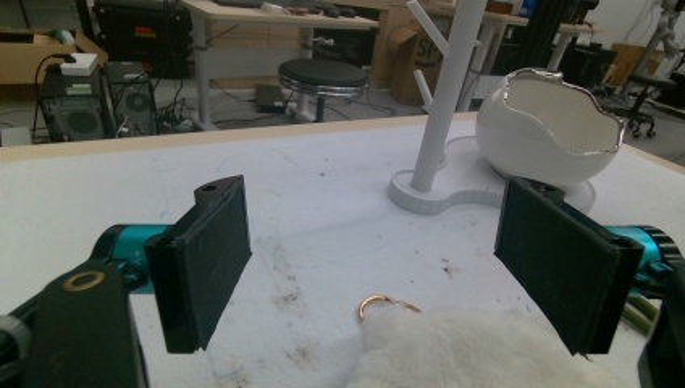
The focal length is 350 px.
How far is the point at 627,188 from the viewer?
0.438 meters

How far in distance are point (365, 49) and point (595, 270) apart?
2.886 metres

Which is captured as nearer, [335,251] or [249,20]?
[335,251]

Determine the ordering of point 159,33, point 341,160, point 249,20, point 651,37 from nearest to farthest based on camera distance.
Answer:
point 341,160 → point 249,20 → point 159,33 → point 651,37

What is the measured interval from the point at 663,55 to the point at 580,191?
4275 mm

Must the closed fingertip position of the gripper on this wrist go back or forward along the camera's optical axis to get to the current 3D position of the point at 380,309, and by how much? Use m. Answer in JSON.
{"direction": "forward", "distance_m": 0.107}

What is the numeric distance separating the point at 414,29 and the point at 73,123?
7.359ft

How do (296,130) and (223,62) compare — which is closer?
(296,130)

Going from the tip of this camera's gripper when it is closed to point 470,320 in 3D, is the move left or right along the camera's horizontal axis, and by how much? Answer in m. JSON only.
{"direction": "right", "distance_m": 0.063}

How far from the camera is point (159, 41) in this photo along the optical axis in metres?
2.265

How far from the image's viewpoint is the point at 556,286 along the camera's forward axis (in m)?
0.080

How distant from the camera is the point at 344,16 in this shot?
1614mm

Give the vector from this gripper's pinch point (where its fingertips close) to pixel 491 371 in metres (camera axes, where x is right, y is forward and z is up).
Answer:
(0.067, 0.065, -0.083)

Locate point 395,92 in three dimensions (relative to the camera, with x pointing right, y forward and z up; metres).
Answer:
(0.422, 2.836, 0.818)

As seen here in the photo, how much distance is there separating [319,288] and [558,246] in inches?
6.74

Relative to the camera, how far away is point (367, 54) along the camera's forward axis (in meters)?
2.755

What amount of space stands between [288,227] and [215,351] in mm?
113

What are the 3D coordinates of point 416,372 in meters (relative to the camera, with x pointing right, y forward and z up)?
(0.037, 0.178, -0.091)

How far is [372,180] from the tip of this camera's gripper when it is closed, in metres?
0.250

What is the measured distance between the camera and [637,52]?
133.21 inches

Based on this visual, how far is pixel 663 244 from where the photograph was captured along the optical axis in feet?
0.252

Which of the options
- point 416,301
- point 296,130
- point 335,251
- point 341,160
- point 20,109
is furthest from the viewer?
point 20,109

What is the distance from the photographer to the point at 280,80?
3.824 feet

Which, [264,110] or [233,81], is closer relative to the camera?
[264,110]

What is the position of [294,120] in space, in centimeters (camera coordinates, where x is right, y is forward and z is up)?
(-28.9, 211.5, 44.4)

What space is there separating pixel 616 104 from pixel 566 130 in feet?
12.513

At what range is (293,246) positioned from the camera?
26.0cm
